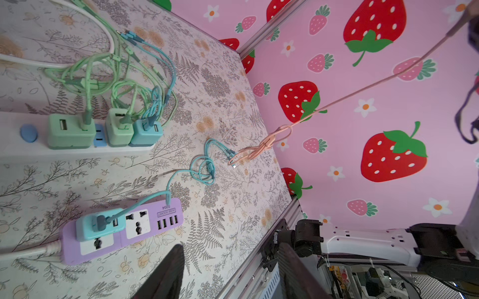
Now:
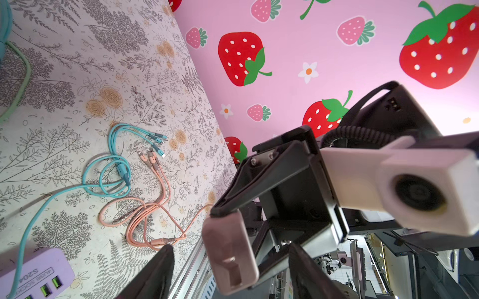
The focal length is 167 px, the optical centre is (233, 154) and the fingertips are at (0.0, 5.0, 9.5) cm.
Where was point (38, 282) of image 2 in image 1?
[169, 213]
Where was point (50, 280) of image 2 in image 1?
[173, 216]
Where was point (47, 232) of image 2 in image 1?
[171, 191]
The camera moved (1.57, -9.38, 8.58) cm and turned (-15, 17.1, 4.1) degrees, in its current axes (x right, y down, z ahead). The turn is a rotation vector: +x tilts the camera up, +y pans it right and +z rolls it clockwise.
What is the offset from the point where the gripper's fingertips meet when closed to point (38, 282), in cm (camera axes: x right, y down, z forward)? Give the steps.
Match in image 1: (169, 213)
Lens distortion: small
Without the rotation = (169, 213) rotated by (15, -17.1, -4.1) degrees = (113, 179)
Shift in y = 179 - 282 = -103 px
Pixels from centre = 179 - 154 = 25 px
Depth = (focal length × move down - pixels from centre × move ahead) / shift = (167 × (-9.38) - 25 × 8.58) / (-103) = (-1566.46 - 214.5) / (-103) = -1780.96 / (-103) = 17.3 cm
Right of the camera ≈ -20.4 cm
Down from the camera ≈ 12.4 cm
From the fingertips = (right, down, depth) - fingertips = (-20.4, 12.4, 17.3) - (0.0, 5.0, 9.5) = (-20.4, 7.4, 7.8) cm
Would closing now pinch that exact spot? no
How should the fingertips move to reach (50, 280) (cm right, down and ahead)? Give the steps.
Match in image 1: (173, 216)
Lens distortion: small
Without the rotation = (173, 216) rotated by (15, -17.1, -4.1) degrees = (118, 182)
Shift in y = 182 - 280 = -98 px
Pixels from centre = 182 - 154 = 28 px
Depth = (focal length × move down - pixels from centre × move ahead) / shift = (167 × (-9.38) - 28 × 8.58) / (-98) = (-1566.46 - 240.24) / (-98) = -1806.7 / (-98) = 18.4 cm
Right of the camera ≈ -20.4 cm
Down from the camera ≈ 13.0 cm
From the fingertips = (right, down, depth) - fingertips = (-20.4, 13.0, 18.4) - (0.0, 5.0, 9.5) = (-20.4, 8.0, 8.9) cm
Would closing now pinch that exact spot? no
